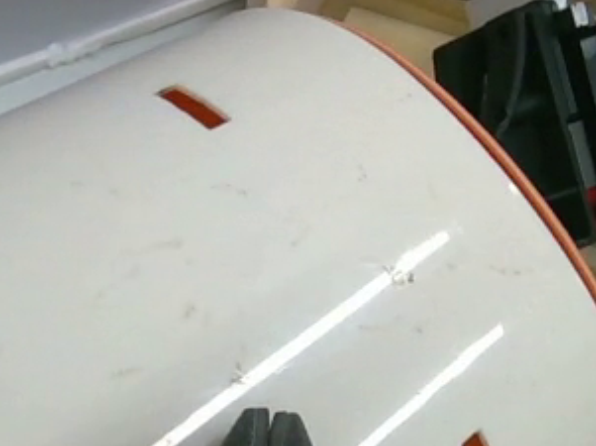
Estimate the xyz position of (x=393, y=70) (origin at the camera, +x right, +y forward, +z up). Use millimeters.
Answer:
(24, 205, 38)

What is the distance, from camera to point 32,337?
143 millimetres

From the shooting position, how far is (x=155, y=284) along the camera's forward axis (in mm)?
155

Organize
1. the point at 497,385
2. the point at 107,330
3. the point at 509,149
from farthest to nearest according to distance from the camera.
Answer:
the point at 509,149 → the point at 497,385 → the point at 107,330

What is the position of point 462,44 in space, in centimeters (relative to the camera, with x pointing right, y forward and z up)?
(7.3, 35.9, 7.8)

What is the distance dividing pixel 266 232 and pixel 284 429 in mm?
51

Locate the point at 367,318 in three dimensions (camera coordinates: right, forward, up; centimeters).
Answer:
(1.5, 16.3, -2.0)

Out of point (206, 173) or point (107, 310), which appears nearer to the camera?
point (107, 310)

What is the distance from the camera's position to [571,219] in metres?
0.332

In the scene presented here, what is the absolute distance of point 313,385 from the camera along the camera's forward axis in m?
0.154

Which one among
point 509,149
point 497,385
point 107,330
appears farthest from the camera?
point 509,149

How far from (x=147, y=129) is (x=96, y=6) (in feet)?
1.169

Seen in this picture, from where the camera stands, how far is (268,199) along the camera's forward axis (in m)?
0.172

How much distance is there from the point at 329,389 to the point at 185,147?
64mm

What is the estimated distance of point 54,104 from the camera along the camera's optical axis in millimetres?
192

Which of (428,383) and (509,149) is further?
(509,149)

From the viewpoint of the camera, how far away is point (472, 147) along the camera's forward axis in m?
0.193

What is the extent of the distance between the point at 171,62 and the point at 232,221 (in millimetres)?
59

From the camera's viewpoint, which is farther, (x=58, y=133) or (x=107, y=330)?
(x=58, y=133)

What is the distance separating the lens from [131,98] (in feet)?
0.628

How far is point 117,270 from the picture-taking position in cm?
15.5

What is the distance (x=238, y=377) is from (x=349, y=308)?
29 mm

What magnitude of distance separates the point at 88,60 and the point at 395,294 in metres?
0.403
